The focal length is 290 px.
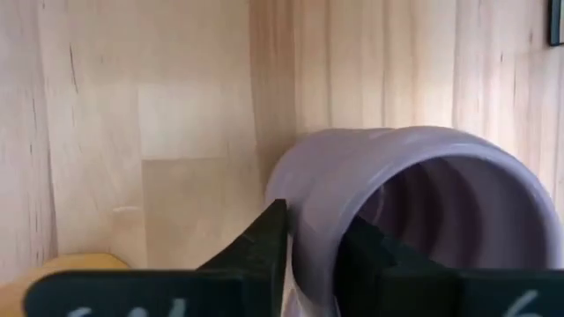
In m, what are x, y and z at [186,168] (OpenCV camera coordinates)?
(-0.055, 0.005, 0.169)

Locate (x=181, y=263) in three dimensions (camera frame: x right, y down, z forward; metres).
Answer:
(-0.059, 0.063, 0.172)

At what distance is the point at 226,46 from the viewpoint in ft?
0.560

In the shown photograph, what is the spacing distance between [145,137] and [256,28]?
0.092m

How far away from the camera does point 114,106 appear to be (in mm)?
159

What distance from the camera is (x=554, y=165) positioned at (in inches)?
8.94

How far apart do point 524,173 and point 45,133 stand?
0.214 meters

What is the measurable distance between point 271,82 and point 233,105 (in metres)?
0.028

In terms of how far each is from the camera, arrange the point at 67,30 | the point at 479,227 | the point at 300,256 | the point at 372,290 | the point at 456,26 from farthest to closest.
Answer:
1. the point at 456,26
2. the point at 67,30
3. the point at 479,227
4. the point at 300,256
5. the point at 372,290

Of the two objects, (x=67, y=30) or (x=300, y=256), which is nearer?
(x=300, y=256)

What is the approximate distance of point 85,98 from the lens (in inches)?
6.15

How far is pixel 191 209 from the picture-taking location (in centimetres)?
17.1

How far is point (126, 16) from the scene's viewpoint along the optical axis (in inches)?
6.23

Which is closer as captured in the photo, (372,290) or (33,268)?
(372,290)

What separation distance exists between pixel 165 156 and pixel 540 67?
282 mm

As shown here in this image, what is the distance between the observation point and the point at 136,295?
0.035m

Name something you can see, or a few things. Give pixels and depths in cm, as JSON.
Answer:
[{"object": "lilac ribbed mug", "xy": [423, 176], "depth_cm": 13.7}]

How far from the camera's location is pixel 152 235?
16.7 centimetres
